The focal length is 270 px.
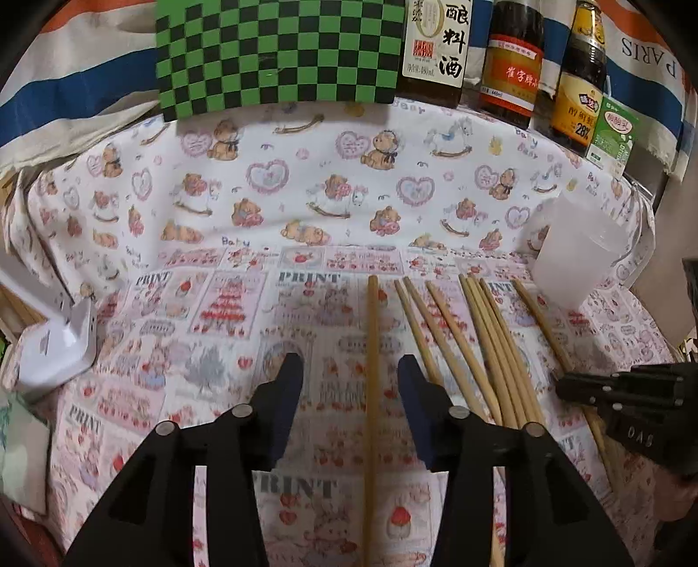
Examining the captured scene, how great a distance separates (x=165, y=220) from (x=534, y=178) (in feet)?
1.264

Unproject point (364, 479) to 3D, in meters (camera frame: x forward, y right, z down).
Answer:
(0.120, 0.009, 0.103)

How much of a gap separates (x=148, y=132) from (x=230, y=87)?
0.097 meters

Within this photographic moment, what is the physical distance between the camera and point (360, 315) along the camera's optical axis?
20.5 cm

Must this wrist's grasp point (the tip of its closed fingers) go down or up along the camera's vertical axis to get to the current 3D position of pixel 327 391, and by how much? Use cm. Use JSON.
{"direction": "down", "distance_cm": 2.8}

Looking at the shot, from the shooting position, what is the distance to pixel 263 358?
0.566 feet

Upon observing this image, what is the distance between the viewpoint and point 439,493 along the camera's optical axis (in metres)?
0.112

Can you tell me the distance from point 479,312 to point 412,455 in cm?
13.4

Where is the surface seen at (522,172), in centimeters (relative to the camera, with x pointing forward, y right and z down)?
(21.3, 18.0, -12.2)

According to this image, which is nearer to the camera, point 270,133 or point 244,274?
point 270,133

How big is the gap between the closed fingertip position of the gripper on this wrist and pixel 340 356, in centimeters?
4.9

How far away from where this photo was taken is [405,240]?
0.893 feet

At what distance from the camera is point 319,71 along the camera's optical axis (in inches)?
5.24

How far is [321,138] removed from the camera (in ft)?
0.617

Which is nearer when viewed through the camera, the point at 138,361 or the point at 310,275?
the point at 138,361

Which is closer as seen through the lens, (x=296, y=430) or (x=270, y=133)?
(x=296, y=430)

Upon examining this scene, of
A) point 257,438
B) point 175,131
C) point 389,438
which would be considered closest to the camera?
point 257,438

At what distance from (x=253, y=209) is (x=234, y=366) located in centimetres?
14.2

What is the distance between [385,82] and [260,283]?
0.189 metres

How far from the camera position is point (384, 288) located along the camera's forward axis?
0.748 feet

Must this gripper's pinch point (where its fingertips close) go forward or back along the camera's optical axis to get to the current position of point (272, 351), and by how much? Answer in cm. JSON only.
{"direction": "forward", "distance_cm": 4.6}

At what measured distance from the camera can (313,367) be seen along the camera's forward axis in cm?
17.1

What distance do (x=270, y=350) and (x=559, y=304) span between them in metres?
0.289

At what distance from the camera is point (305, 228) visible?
0.252m

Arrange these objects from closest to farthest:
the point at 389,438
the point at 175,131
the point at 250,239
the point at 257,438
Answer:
the point at 257,438
the point at 389,438
the point at 175,131
the point at 250,239

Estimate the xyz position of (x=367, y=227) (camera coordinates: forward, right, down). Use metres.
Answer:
(0.259, 0.019, -0.063)

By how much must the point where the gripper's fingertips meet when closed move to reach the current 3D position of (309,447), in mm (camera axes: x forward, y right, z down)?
(2, -21, 54)
